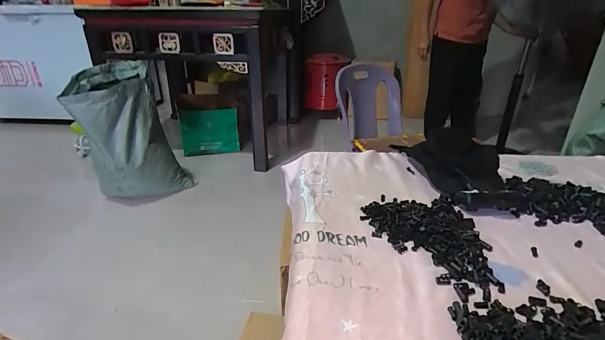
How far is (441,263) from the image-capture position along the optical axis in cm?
48.6

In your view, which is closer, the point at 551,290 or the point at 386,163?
the point at 551,290

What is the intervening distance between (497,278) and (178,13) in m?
1.580

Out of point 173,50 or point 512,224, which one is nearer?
point 512,224

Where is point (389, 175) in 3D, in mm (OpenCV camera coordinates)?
(196, 13, 753)

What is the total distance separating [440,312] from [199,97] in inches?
85.36

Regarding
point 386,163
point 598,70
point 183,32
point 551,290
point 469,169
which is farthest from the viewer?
point 598,70

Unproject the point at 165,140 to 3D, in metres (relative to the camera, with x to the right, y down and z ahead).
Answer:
(-0.633, -0.134, 1.549)

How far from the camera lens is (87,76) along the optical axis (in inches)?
56.82

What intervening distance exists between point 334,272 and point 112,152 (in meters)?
1.287

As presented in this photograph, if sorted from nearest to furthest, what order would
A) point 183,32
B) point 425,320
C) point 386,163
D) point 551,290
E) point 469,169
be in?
point 425,320 < point 551,290 < point 469,169 < point 386,163 < point 183,32

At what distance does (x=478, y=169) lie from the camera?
72.8cm

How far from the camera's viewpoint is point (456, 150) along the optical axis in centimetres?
77.2

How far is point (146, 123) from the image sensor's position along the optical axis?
1.484 meters

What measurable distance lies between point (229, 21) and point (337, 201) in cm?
113.2

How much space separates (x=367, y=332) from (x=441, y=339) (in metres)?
0.082

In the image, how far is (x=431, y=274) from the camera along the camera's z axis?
0.473 m

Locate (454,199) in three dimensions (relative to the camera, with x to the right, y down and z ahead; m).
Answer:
(0.289, 0.056, 0.639)

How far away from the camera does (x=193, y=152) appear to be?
2.156 meters

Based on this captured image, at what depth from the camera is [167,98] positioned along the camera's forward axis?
8.821 feet

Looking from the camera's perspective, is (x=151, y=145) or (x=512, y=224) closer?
(x=512, y=224)

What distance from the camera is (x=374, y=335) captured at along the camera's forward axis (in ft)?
1.274

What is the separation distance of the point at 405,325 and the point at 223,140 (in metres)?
1.917
